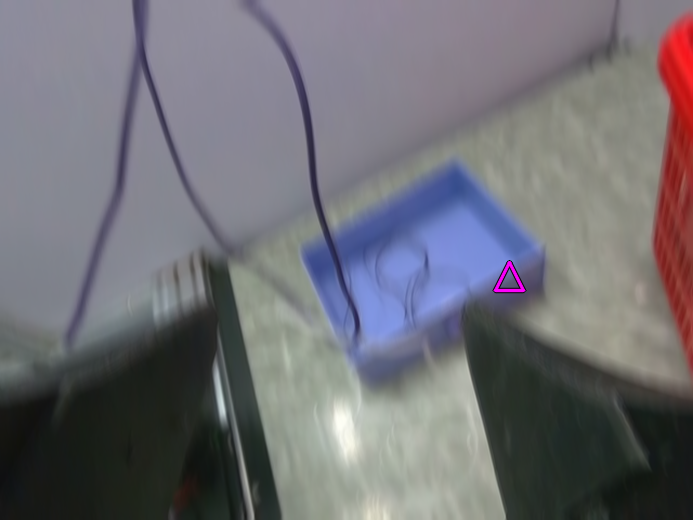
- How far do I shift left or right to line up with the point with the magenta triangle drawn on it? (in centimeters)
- Right by 15.7 centimeters
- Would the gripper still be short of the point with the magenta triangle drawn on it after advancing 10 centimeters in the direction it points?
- Yes
